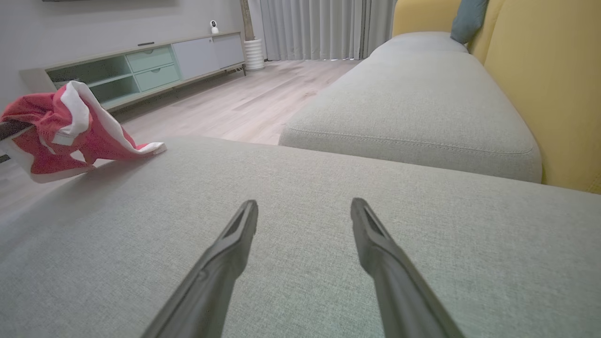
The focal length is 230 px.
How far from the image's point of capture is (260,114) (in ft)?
5.54

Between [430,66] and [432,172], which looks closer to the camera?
[432,172]

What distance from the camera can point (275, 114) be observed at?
166.0cm

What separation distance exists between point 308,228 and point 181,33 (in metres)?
3.08

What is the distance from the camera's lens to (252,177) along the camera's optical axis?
31.7 centimetres

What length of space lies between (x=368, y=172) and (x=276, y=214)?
14.1 centimetres

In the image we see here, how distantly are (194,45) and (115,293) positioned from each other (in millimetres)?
2682

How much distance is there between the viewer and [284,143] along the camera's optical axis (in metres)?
0.59

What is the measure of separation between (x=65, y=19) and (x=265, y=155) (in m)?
2.38

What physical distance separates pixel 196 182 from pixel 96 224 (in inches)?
4.89

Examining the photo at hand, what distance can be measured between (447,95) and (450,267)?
1.840 ft

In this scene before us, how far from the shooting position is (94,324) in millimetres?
174

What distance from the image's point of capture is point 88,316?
180mm

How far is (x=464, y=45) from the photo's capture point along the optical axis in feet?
4.66

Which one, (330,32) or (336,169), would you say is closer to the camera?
(336,169)

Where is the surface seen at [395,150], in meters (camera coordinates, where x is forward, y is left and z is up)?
(0.473, -0.194, 0.076)

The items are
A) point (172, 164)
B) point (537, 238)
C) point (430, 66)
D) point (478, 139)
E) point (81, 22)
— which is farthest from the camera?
point (81, 22)

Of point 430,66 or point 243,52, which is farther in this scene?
point 243,52

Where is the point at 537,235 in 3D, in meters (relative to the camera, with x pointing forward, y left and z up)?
(0.194, -0.208, -0.042)

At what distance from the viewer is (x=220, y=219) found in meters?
0.25

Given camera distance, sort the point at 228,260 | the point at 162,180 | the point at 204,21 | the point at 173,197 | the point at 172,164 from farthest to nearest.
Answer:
1. the point at 204,21
2. the point at 172,164
3. the point at 162,180
4. the point at 173,197
5. the point at 228,260

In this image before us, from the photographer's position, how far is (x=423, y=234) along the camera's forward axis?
20.6cm

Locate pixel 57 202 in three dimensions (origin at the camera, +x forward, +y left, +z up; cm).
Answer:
(32.7, 36.1, -2.1)
